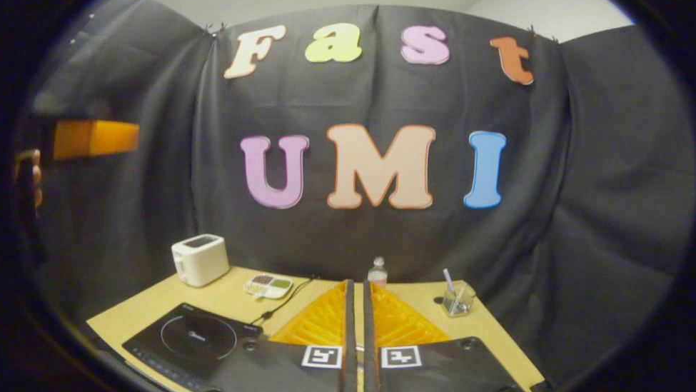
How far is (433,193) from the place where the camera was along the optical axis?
759mm

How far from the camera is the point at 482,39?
60.6 cm

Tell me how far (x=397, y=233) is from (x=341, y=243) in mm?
210

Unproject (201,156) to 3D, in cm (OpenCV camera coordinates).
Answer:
(-64.8, -19.2, 85.5)

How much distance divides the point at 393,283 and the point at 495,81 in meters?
0.989

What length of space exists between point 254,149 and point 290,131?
166 millimetres

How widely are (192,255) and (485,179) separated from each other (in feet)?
3.425

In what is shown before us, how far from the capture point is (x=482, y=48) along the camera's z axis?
617 millimetres

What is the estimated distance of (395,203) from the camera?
0.781 metres

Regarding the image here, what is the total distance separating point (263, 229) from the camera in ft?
2.853

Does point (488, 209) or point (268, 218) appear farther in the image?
point (268, 218)

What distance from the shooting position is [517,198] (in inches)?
27.81

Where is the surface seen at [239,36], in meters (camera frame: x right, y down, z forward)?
(-0.530, -0.847, 0.743)

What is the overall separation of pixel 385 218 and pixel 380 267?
20.0cm

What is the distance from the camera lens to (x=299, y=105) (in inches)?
30.08

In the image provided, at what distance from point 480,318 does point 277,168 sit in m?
0.910

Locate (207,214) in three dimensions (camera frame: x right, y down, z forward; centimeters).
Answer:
(-63.3, 10.0, 89.7)

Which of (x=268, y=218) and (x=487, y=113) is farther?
(x=268, y=218)

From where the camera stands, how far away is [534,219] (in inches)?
28.33

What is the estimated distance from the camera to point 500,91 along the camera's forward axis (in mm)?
644
